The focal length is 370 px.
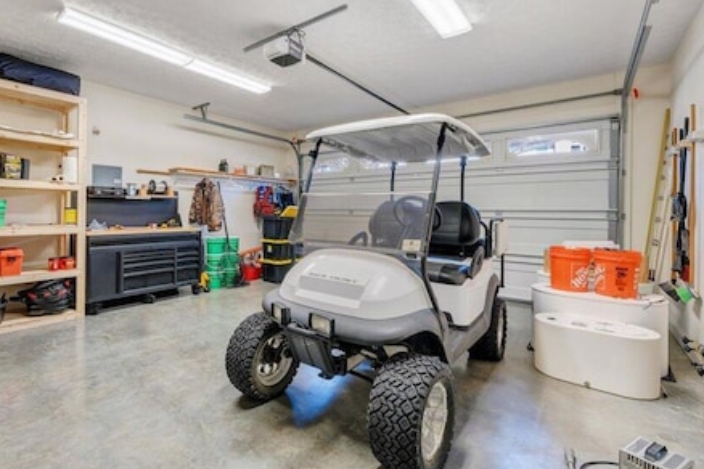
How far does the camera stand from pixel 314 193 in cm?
280

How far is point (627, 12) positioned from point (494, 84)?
2.07 m

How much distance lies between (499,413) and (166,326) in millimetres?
3457

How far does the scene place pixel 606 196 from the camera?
19.1ft

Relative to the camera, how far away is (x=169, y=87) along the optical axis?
207 inches

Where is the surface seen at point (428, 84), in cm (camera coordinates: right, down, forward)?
(108, -232, 577)

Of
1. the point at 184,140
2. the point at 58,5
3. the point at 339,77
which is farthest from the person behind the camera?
the point at 184,140

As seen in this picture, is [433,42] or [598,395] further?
[433,42]

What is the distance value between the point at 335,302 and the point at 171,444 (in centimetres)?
127

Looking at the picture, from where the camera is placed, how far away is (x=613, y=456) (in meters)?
2.42

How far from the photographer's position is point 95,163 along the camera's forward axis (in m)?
5.05

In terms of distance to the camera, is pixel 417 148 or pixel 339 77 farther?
pixel 339 77

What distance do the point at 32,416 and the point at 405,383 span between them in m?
2.42

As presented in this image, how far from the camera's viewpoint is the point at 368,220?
253 centimetres

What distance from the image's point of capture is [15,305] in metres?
4.24

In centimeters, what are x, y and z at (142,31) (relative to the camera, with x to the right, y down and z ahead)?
(-227, -219, 349)

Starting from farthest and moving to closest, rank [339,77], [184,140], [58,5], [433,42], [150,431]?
[184,140] > [339,77] > [433,42] > [58,5] > [150,431]

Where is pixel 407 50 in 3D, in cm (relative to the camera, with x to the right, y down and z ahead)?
(60, -222, 445)

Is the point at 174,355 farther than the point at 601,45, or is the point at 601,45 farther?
the point at 601,45

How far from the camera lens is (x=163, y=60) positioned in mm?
4201

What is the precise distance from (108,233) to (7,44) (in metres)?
2.52

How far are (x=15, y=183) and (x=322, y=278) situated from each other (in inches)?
160

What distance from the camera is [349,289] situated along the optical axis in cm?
221
